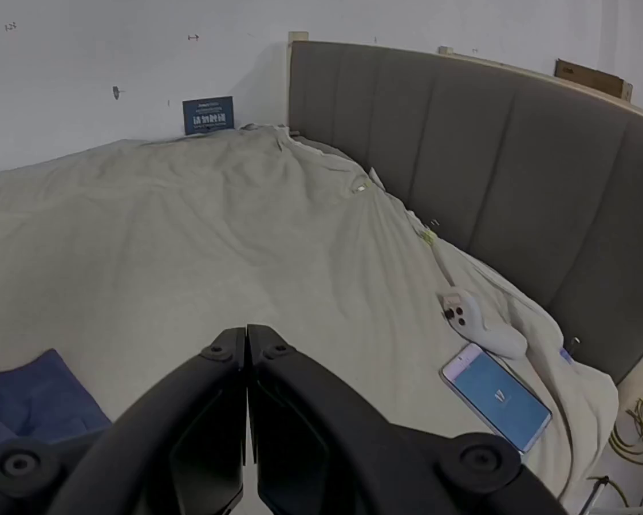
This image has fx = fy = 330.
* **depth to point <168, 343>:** 358 mm
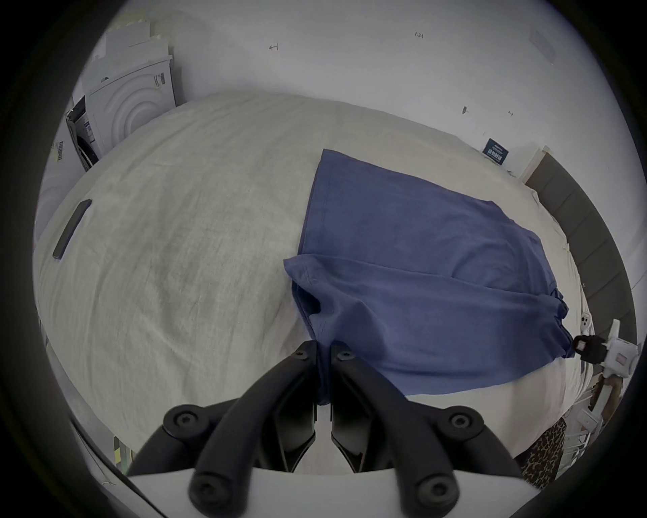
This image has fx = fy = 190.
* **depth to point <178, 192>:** 227 mm
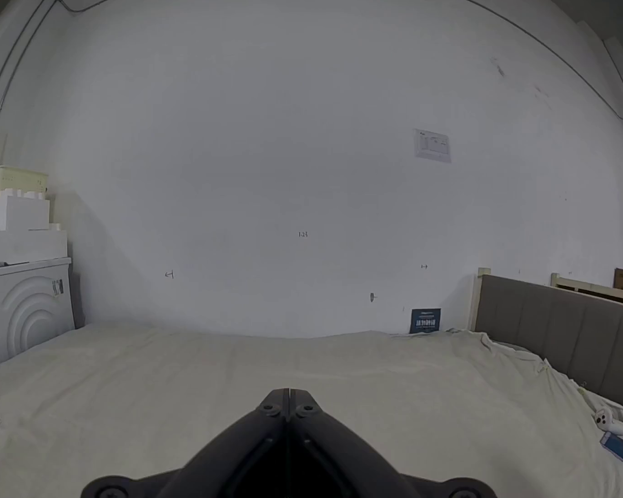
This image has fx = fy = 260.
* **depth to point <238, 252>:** 1145 mm
